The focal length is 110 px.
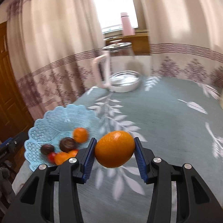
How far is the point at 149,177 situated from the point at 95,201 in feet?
0.515

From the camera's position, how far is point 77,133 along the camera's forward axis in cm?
24.3

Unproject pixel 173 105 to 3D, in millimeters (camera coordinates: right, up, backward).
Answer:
(196, 18, -293)

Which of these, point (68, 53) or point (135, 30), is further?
point (68, 53)

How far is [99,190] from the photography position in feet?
0.525

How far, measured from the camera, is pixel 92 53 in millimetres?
550

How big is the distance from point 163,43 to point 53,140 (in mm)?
593

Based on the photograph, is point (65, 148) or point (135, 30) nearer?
point (65, 148)

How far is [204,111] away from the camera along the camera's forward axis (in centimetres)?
23.9

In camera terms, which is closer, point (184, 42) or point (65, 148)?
point (65, 148)

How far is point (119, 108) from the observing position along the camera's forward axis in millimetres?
340

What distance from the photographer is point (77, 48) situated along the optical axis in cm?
56.3

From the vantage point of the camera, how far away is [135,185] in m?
0.158

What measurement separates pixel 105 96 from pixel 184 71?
43.1 cm

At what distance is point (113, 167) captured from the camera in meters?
0.101

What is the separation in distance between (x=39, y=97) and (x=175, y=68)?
150.6 centimetres

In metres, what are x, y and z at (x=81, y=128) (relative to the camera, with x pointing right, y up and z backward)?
(-0.075, -0.041, -0.252)
